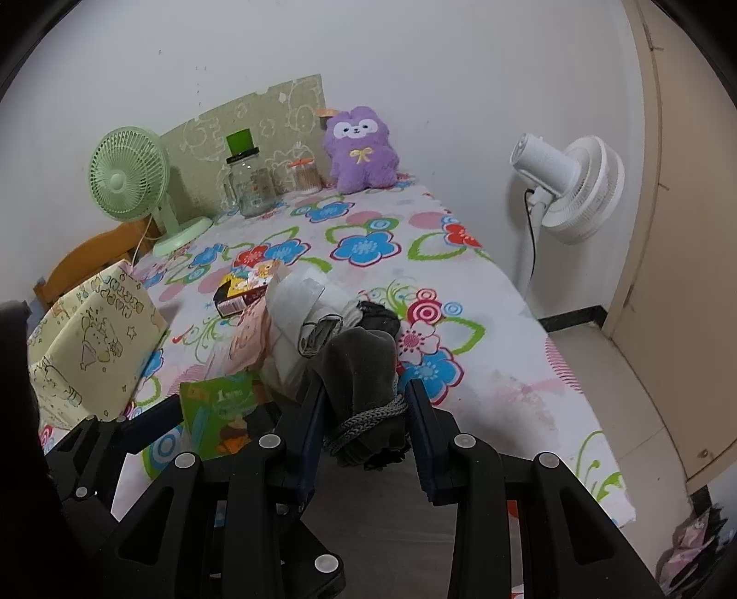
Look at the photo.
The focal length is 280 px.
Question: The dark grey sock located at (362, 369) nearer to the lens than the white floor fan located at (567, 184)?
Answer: Yes

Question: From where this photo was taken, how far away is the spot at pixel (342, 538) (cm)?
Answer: The spot at pixel (342, 538) sits about 10cm away.

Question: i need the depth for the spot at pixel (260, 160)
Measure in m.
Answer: 0.49m, roughly.

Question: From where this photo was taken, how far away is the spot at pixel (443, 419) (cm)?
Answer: 9cm.

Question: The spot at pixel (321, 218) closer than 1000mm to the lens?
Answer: Yes

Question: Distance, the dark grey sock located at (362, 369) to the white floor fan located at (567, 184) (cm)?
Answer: They're about 65cm apart.

